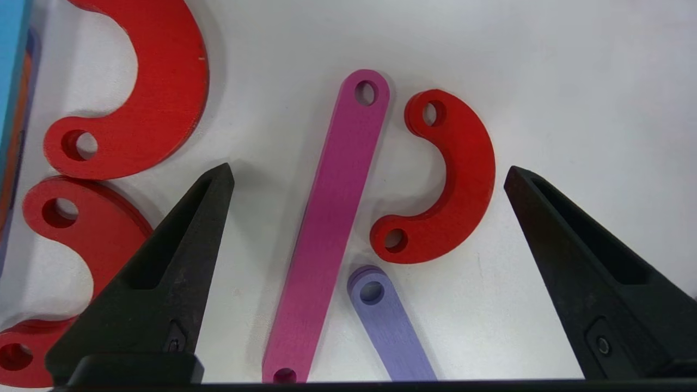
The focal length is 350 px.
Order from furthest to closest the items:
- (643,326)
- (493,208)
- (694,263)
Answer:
(694,263) → (493,208) → (643,326)

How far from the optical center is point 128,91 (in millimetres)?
115

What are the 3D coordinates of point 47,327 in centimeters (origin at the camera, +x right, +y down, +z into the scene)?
(-10.0, 4.5, 11.7)

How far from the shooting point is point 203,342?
13.5 centimetres

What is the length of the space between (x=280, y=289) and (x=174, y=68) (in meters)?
0.087

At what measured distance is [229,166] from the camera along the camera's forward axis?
0.124m

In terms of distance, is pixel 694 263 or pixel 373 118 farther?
pixel 694 263

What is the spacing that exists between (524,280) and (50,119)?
197mm

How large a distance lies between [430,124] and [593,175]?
0.088 m

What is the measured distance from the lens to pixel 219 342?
136mm

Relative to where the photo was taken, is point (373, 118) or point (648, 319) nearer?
point (648, 319)

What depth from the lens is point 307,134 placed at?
0.132 metres

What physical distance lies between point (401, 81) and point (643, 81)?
4.75 inches

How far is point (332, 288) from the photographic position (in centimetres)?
13.6

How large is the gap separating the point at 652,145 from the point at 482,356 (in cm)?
13.2

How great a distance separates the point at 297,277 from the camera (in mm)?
133

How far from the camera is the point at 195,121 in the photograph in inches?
4.59

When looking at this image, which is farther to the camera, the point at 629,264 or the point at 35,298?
the point at 35,298

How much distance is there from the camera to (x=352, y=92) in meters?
0.127

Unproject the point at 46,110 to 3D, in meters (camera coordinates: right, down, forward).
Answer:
(-0.095, -0.026, 0.111)

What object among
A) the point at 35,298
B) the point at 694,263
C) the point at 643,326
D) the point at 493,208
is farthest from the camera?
the point at 694,263

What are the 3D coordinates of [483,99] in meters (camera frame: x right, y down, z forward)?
(0.058, -0.039, 0.146)

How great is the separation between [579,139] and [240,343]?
0.171 metres
